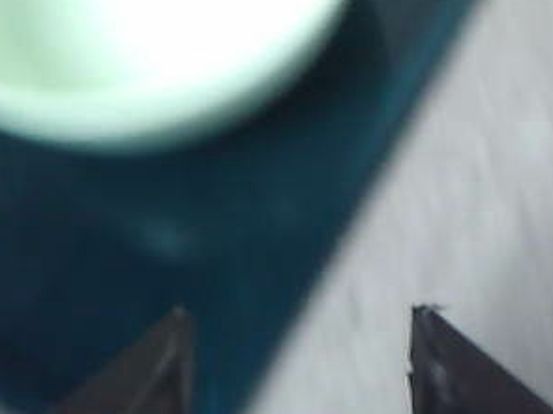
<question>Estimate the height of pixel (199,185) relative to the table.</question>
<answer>Approximately 0.000 metres.</answer>
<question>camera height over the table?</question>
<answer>Approximately 0.232 metres.</answer>
